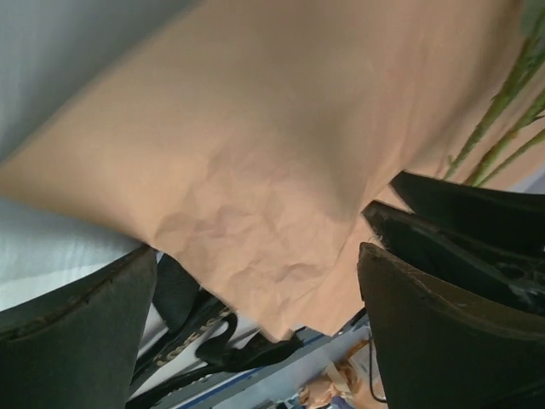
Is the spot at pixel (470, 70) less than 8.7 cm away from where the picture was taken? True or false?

false

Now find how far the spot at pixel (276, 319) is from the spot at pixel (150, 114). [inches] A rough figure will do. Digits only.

6

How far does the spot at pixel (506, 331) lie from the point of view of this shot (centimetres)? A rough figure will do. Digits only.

6

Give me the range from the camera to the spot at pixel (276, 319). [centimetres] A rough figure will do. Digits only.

21

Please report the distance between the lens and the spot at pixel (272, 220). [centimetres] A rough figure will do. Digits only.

16

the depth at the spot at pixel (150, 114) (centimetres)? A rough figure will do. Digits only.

10

